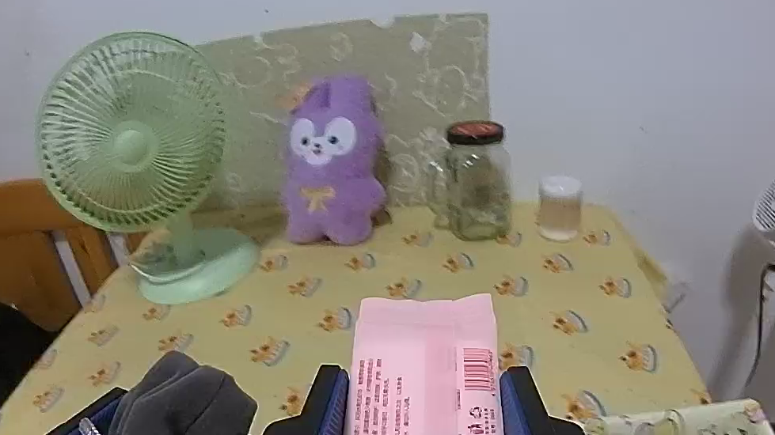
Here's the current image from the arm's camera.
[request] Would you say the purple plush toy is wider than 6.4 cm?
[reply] Yep
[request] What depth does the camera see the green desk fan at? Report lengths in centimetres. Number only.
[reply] 39.8
